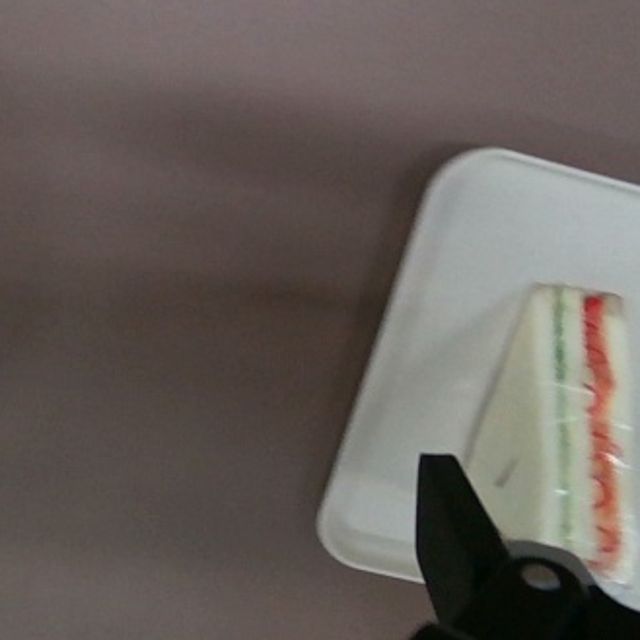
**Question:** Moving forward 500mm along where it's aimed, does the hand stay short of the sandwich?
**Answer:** no

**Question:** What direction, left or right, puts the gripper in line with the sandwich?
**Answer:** The answer is right.

